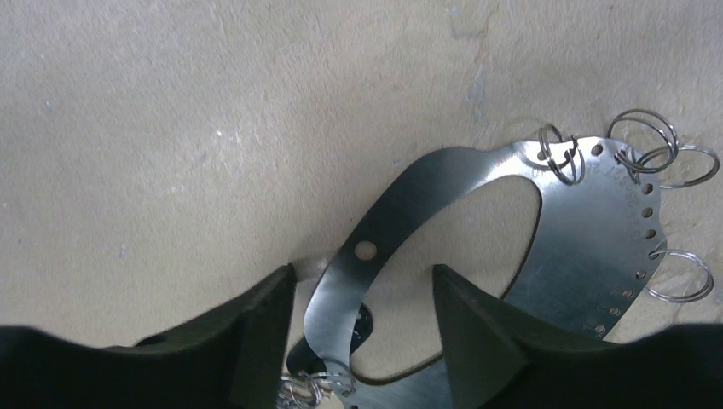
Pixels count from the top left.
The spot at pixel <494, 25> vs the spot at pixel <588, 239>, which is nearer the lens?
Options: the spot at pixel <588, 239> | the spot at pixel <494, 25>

the spot at pixel <494, 25>

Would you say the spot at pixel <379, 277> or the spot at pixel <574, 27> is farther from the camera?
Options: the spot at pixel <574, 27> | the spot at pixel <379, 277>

the spot at pixel <379, 277>

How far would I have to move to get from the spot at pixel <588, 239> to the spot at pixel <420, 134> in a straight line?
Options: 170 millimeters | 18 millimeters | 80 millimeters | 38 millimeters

80 millimeters

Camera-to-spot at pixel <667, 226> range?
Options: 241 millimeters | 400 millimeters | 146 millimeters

146 millimeters

